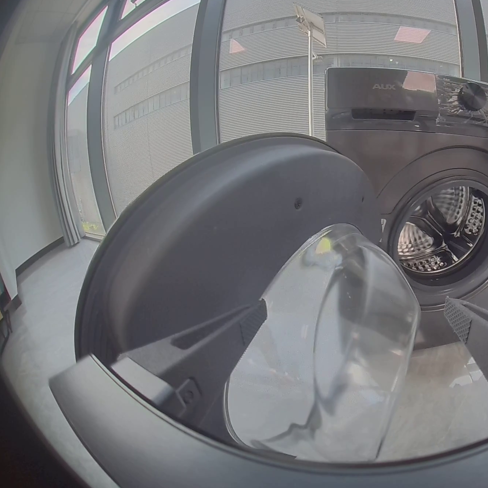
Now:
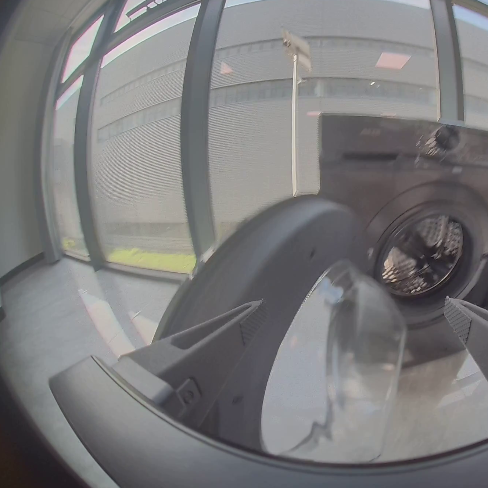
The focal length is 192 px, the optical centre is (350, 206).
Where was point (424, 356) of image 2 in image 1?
[437, 340]
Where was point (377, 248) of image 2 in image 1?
[391, 219]
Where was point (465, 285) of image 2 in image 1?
[486, 267]
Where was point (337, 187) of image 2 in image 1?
[346, 147]
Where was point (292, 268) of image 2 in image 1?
[261, 220]
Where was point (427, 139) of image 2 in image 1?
[449, 97]
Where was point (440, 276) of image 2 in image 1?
[460, 255]
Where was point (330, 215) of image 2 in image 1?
[326, 159]
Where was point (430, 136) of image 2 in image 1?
[452, 94]
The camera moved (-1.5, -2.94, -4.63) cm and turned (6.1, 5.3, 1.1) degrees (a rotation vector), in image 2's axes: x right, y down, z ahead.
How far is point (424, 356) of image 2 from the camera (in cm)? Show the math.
Match in image 1: (437, 340)
Lens distortion: too large to triangulate
Depth ~ 58.1 cm
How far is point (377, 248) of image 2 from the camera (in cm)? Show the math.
Match in image 1: (391, 219)
Lens distortion: small
Corrected for the turn = (391, 219) rotated by (-6.1, -5.3, -1.1) degrees = (374, 239)
Parallax in y = 239 - 248 = -9 px, too small to triangulate
Depth ~ 46.9 cm
